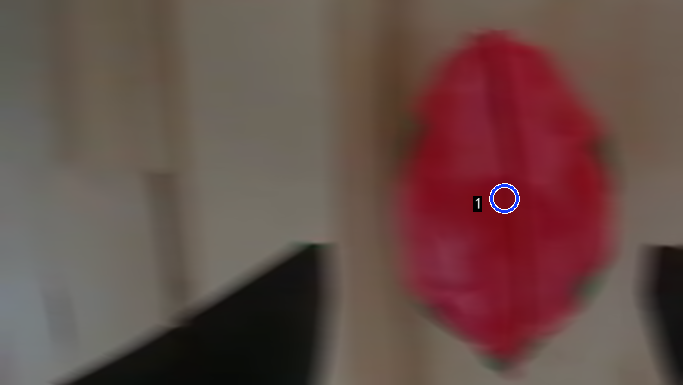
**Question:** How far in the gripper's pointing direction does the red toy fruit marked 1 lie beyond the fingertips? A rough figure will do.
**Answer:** ~0.01 m.

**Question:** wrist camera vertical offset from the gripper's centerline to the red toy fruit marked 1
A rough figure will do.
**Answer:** 0.01 m up.

